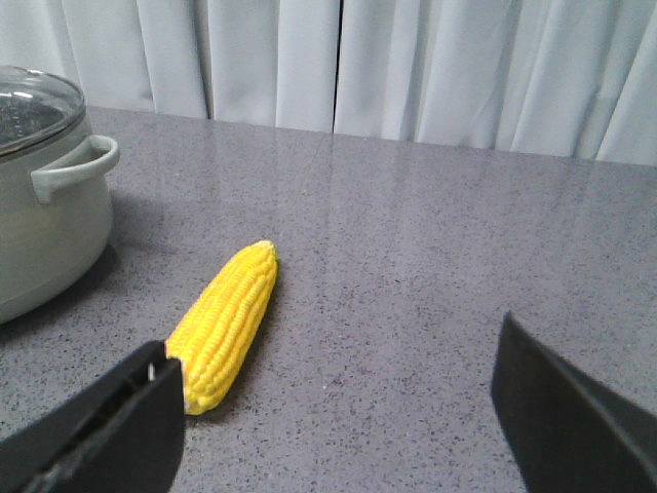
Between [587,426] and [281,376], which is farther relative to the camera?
[281,376]

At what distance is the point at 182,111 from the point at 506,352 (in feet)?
2.525

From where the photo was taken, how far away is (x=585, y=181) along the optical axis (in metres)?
0.680

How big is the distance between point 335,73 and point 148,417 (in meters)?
0.691

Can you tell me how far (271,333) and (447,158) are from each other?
0.425 m

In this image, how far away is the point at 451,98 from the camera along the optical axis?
723 millimetres

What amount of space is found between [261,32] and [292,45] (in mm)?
52

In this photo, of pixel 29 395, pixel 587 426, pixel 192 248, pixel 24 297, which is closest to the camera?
pixel 587 426

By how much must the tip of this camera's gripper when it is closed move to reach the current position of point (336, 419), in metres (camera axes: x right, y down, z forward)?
(0.004, 0.090, 0.218)

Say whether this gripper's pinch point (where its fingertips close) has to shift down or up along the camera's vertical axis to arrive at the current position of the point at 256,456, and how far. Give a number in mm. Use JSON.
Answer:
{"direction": "down", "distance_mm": 103}

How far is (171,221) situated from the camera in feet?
1.745

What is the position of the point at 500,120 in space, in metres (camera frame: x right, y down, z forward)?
(0.254, -0.165, 0.737)

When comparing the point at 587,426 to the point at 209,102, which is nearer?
the point at 587,426

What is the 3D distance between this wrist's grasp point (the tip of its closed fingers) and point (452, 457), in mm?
239

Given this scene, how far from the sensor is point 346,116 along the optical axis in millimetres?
759

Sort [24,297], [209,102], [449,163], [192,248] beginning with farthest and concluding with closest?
[209,102]
[449,163]
[192,248]
[24,297]

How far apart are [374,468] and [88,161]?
298mm

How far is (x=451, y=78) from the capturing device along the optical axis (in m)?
0.708

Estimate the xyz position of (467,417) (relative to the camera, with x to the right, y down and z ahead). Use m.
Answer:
(0.096, 0.123, 0.343)

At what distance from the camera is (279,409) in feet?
1.111

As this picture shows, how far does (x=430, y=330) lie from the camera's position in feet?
1.353

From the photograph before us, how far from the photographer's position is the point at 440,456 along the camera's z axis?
1.038 feet

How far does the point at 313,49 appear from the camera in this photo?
0.716m

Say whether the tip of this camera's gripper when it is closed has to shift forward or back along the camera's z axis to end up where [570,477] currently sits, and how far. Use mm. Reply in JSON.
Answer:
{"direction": "back", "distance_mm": 33}

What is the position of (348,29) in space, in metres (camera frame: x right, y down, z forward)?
(0.032, -0.280, 0.693)

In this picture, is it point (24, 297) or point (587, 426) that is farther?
point (24, 297)

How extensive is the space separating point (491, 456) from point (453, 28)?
0.544 m
